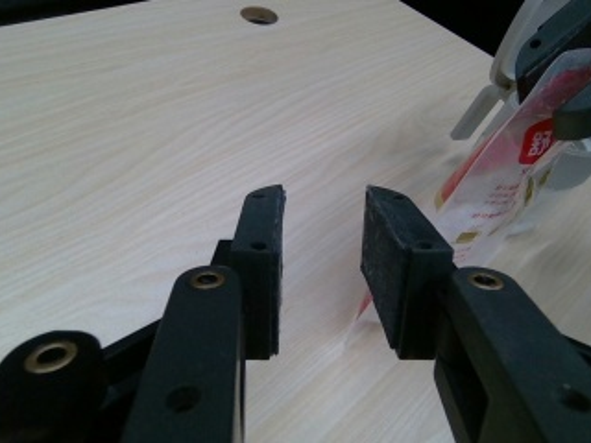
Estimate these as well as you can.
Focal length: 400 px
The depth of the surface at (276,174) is 0.350 m.
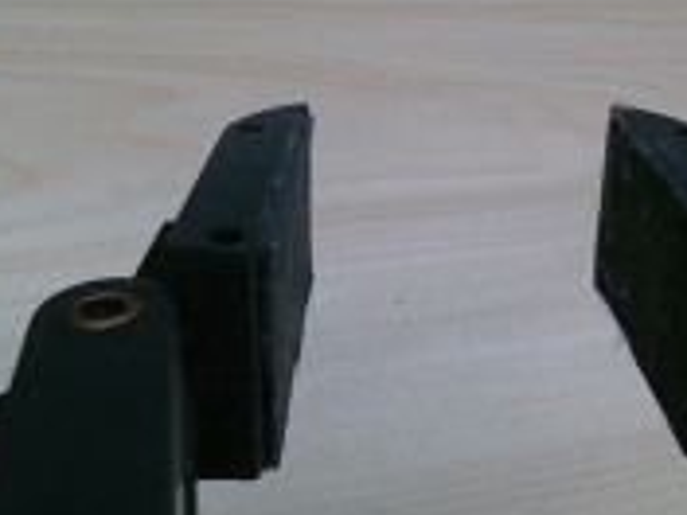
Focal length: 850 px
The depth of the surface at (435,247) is 0.185 m.
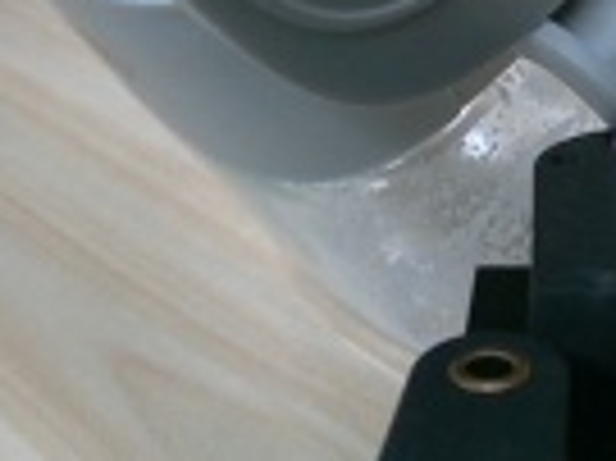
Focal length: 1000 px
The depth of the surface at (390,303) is 0.194 m.
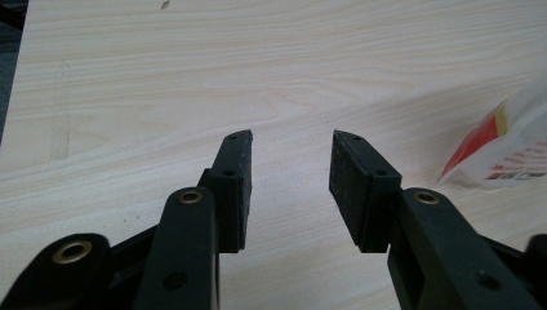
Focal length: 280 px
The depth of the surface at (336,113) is 0.213 m.
